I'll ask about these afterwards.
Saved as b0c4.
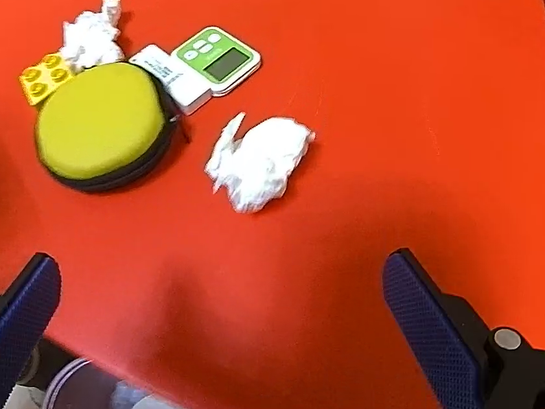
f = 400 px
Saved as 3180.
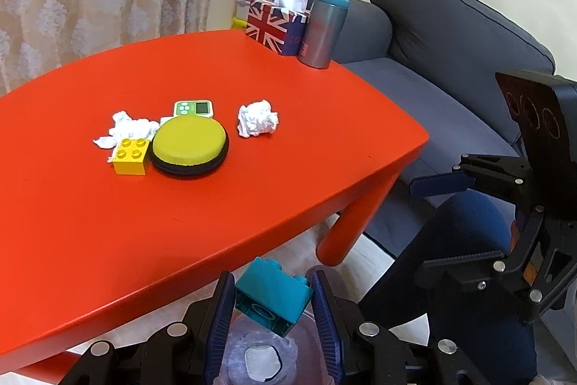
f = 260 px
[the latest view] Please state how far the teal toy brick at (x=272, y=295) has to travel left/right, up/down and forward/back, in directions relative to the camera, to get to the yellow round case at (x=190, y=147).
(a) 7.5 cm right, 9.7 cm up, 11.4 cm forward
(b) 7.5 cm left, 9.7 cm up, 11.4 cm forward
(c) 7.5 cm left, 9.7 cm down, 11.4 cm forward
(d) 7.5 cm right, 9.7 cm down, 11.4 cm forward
b
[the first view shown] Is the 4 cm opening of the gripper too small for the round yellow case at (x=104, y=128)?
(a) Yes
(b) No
a
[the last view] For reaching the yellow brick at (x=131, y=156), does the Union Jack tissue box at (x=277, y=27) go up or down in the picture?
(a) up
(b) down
b
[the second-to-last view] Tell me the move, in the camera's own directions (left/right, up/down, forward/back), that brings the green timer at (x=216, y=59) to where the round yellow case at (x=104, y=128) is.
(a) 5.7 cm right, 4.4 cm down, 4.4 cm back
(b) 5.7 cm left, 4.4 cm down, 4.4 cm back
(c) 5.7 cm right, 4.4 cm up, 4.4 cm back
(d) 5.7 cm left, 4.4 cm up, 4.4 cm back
b
